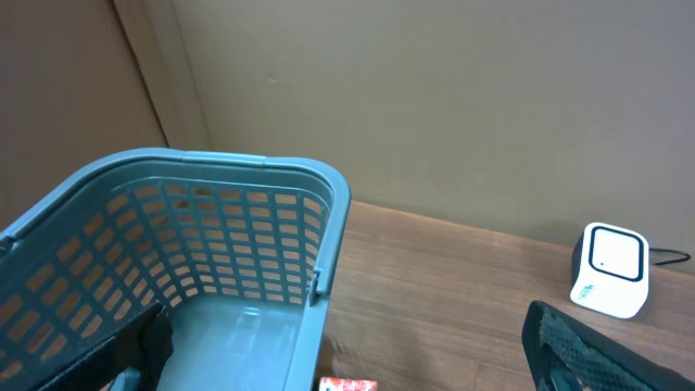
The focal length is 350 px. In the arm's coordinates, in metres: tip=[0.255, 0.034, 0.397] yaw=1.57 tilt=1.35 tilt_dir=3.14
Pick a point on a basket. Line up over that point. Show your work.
Basket: pixel (199, 232)
Where the gripper would land: below the picture
Error right in the picture ≈ -0.198 m
Error up in the picture ≈ 0.279 m
Picture right, in the arm's axes = (cos(yaw), sin(yaw)) = (cos(1.57), sin(1.57)) = (0.001, 1.000)
Picture up, in the arm's axes = (-sin(yaw), cos(yaw)) = (-1.000, 0.001)
Move = error right × picture right + error up × picture up = -0.198 × (0.001, 1.000) + 0.279 × (-1.000, 0.001) = (-0.279, -0.198) m
New position = tip + move = (0.255, 0.034) + (-0.279, -0.198) = (-0.024, -0.164) m
Distance to move = √((-0.279)² + (-0.198)²) = 0.342 m
Lined up to begin with (within 0.02 m)? 0.342 ≥ 0.02, so no
